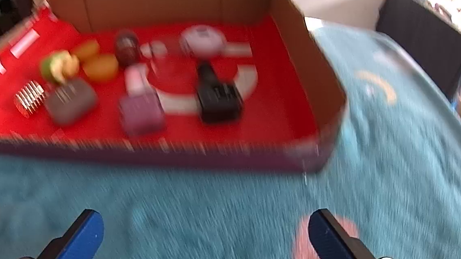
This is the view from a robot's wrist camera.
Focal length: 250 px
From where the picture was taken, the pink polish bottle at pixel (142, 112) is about 18.4 cm away.
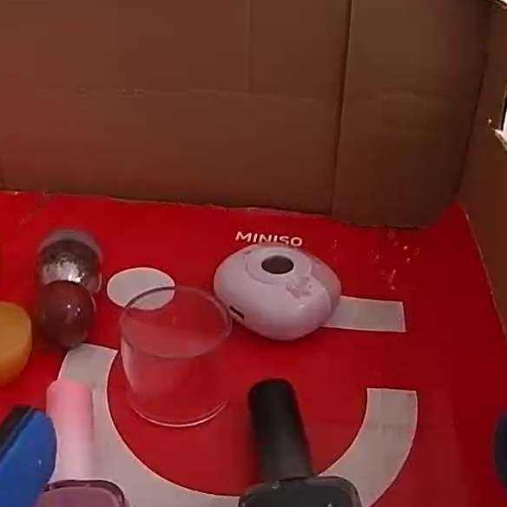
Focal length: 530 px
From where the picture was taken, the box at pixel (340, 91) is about 25.2 cm away.
